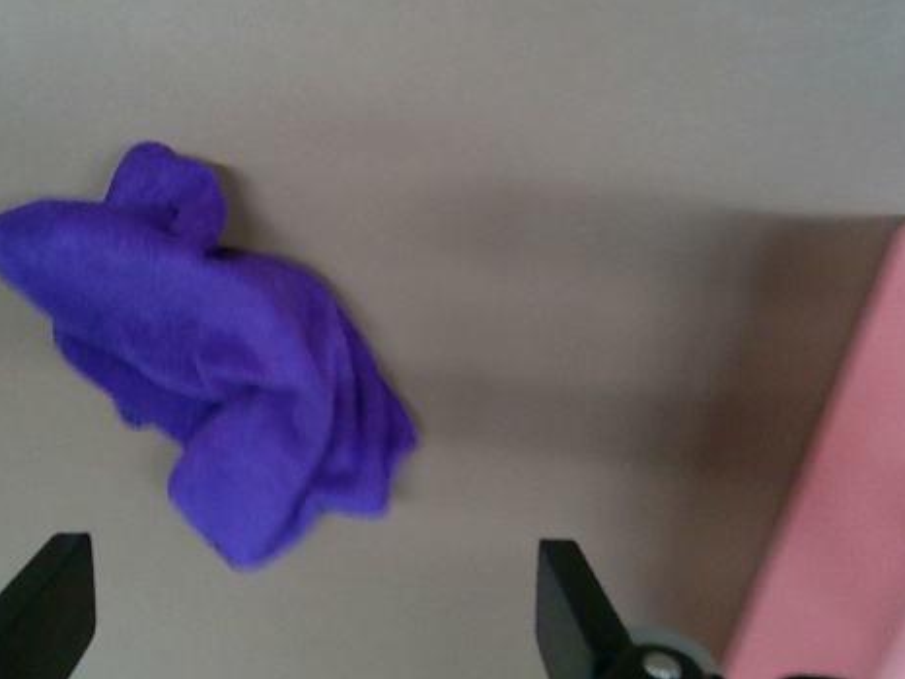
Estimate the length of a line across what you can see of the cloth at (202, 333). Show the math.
True size ≈ 17.6 cm
Edge pixels: (101, 203), (341, 512)
Size in pixels = √((341 - 101)² + (512 - 203)²) = 391 px
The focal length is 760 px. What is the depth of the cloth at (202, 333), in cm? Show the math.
Depth = focal length × true size / size in pixels = 760 × 17.6 / 391 = 34.2 cm
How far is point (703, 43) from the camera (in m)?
0.31
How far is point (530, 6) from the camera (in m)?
0.31
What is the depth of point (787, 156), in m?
0.32
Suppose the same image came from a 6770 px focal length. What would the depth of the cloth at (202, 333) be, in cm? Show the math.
Depth = focal length × true size / size in pixels = 6770 × 17.6 / 391 = 304.7 cm
